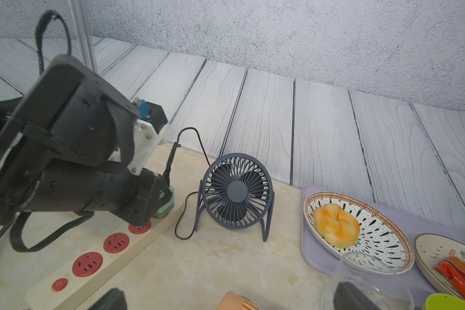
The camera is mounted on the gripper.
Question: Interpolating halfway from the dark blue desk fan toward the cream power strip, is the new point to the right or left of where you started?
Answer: left

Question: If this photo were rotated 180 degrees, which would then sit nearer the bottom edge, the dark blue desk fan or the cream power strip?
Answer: the dark blue desk fan

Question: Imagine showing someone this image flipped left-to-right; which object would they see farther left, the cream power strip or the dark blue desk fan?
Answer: the dark blue desk fan

